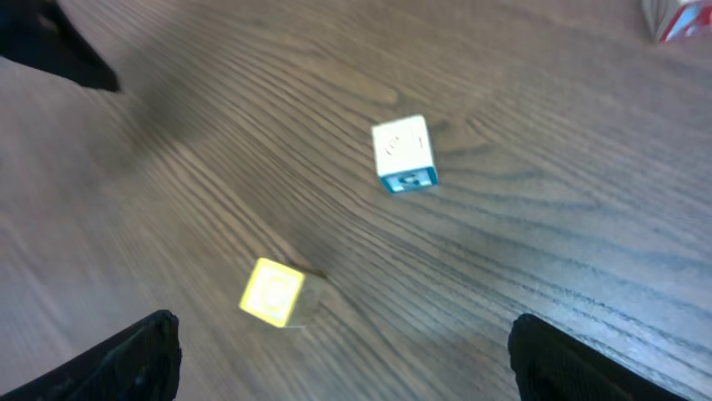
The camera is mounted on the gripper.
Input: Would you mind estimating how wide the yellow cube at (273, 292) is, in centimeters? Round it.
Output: Just about 4 centimeters.
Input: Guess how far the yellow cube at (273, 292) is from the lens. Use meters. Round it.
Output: That's 0.19 meters.
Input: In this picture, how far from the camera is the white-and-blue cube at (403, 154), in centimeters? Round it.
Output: 19 centimeters, roughly.
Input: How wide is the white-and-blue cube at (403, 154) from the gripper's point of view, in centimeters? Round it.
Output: Maybe 3 centimeters.
